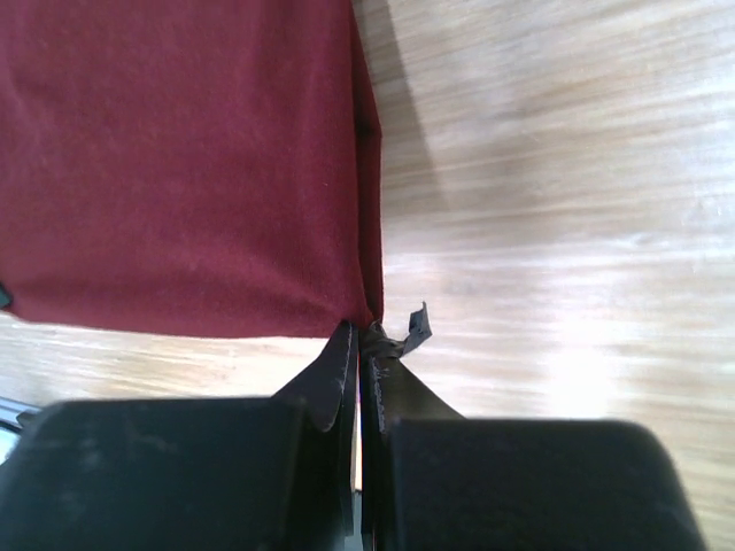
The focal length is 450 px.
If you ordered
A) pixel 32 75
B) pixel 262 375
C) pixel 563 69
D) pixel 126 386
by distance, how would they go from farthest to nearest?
pixel 126 386
pixel 262 375
pixel 32 75
pixel 563 69

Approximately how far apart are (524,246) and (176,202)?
157 millimetres

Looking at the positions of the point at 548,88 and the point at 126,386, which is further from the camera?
the point at 126,386

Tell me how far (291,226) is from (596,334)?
0.132 metres

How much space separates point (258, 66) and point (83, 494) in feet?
0.559

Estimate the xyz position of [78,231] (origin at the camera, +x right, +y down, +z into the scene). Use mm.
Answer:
(-158, -24, 242)

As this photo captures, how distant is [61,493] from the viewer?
0.030 m

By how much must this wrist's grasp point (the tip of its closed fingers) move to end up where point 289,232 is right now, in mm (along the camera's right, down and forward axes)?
(-31, -36, 42)

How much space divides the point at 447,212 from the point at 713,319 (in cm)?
10.1

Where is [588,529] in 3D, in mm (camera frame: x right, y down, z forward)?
(14, 17, 29)

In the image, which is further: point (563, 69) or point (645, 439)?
point (563, 69)

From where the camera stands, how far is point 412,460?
0.107ft

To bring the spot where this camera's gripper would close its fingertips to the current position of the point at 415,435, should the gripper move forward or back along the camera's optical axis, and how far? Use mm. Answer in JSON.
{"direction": "back", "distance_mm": 116}

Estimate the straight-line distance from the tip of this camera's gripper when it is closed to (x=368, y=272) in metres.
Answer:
0.030

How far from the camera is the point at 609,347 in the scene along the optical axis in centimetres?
17.8

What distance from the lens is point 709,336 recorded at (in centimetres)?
15.9

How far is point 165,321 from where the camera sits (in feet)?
0.797

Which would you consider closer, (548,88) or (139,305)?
(548,88)

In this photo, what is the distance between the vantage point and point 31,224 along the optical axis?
0.828ft

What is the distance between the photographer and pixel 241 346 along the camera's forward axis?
290 mm

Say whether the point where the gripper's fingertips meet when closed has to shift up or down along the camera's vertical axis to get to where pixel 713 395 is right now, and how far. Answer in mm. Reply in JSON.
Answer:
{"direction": "down", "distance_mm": 27}

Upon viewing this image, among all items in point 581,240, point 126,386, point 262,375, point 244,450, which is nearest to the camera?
point 244,450

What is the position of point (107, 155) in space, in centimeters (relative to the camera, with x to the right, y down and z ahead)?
(-12.9, -5.9, 22.0)

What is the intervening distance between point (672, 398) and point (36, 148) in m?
0.325

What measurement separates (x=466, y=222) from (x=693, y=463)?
0.452 feet

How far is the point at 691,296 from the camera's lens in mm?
155

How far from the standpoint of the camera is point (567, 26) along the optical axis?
135 millimetres
